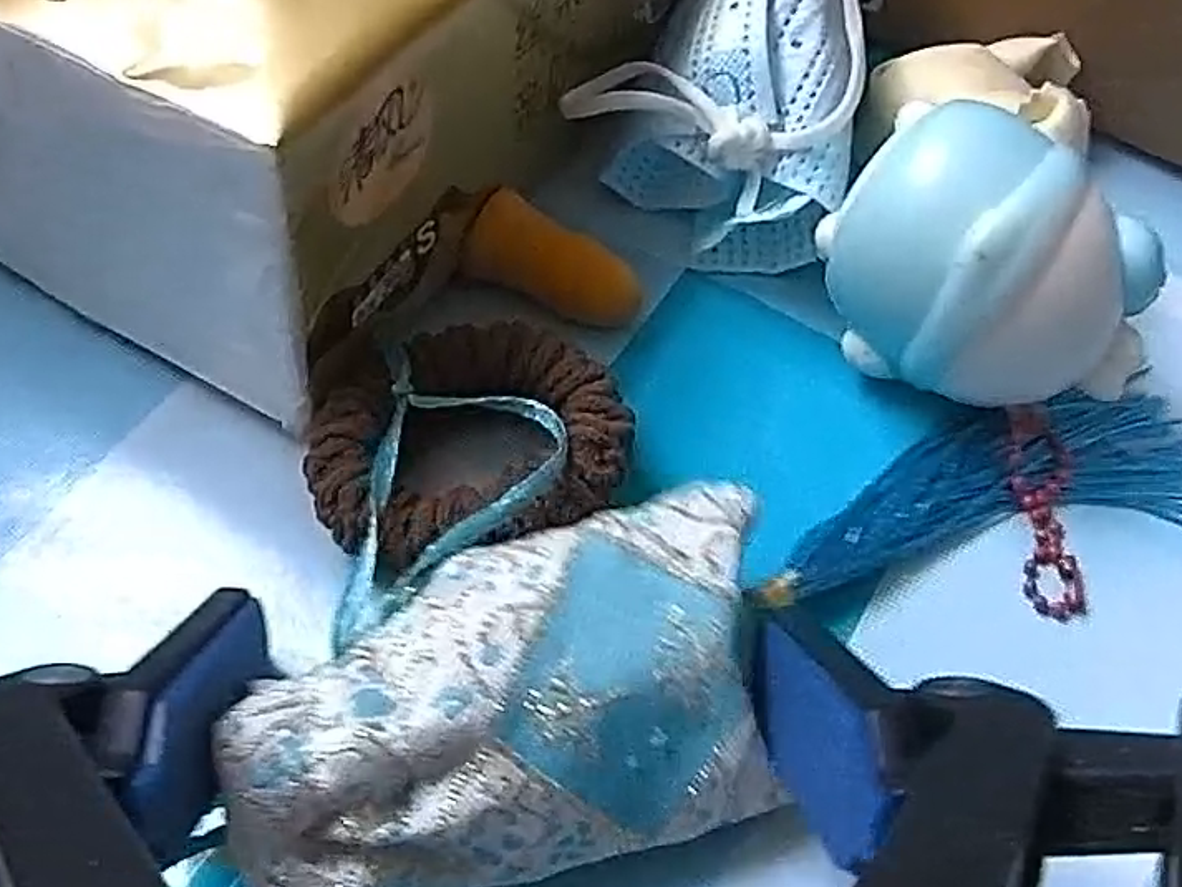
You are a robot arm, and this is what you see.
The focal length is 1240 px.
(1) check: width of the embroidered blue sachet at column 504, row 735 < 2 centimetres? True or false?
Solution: false
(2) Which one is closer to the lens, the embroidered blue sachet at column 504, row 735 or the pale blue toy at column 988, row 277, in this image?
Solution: the embroidered blue sachet
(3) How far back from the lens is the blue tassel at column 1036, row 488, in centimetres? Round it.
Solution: 18 centimetres
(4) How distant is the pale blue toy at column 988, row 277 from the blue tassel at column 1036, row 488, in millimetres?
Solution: 39 millimetres
